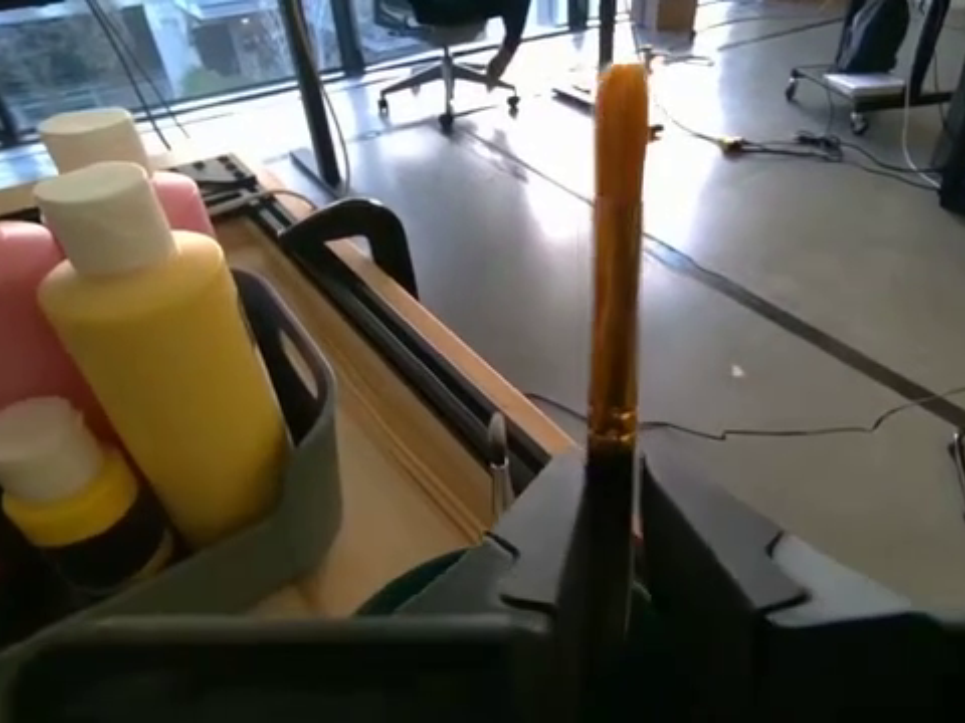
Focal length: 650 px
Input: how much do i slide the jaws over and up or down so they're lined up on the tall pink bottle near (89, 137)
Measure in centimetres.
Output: left by 16.2, up by 5.0
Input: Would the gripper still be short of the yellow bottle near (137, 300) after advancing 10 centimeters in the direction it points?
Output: No.
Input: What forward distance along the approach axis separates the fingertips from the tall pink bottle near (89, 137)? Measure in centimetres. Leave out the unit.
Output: 12.3
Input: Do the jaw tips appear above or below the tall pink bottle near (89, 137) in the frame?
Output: Below.
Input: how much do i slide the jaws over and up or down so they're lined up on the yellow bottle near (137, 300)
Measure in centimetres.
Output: left by 12.9, up by 0.8
